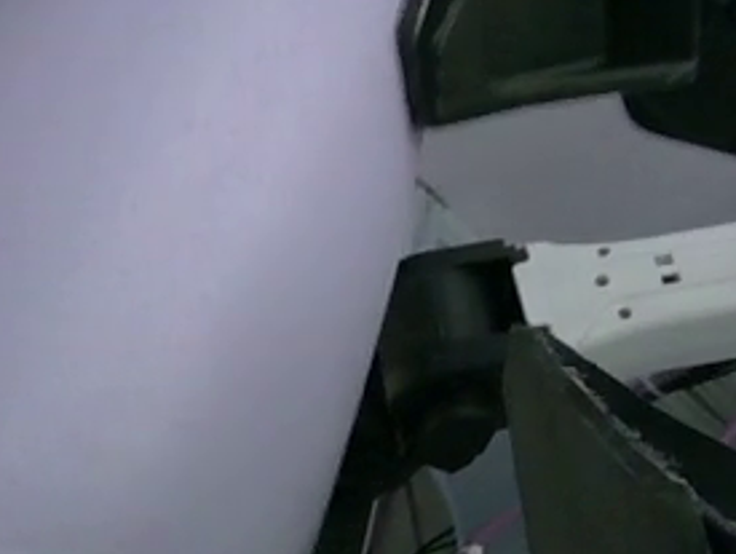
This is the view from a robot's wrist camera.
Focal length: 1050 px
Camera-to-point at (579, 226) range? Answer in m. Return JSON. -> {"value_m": 0.797}
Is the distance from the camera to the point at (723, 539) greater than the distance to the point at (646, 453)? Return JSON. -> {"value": false}
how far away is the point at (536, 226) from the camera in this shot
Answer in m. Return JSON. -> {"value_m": 0.802}
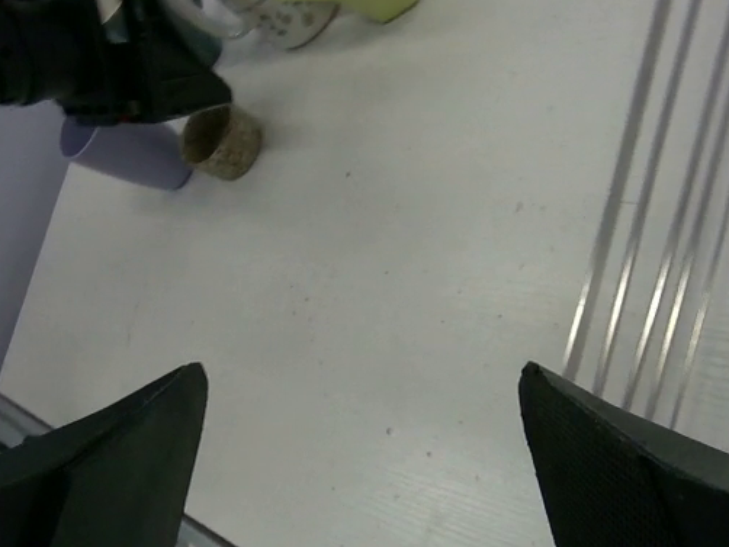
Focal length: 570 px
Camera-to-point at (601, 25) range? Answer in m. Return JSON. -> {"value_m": 0.349}
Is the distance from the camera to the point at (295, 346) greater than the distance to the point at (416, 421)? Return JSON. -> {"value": true}
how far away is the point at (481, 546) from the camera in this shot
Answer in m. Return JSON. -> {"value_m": 0.306}
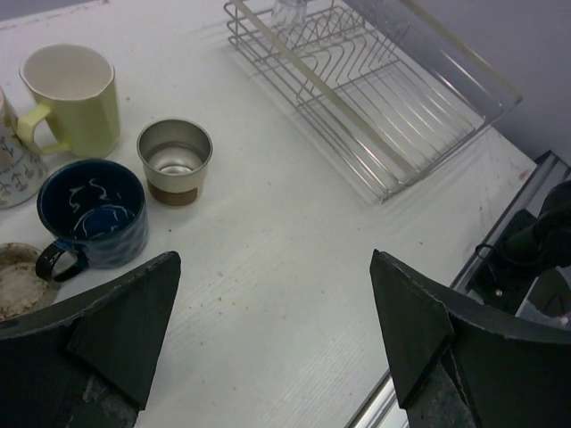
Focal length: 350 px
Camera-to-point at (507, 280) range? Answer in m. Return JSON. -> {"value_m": 0.490}
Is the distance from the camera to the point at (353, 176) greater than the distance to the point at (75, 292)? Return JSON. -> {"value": true}
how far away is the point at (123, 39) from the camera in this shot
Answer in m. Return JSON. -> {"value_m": 0.533}
